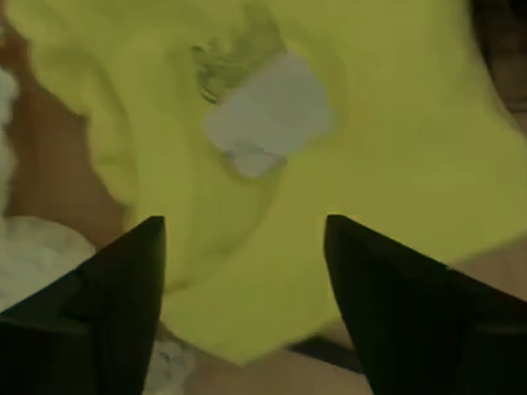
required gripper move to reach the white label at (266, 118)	Right by 0.6 inches, up by 0.5 inches and forward by 2.6 inches
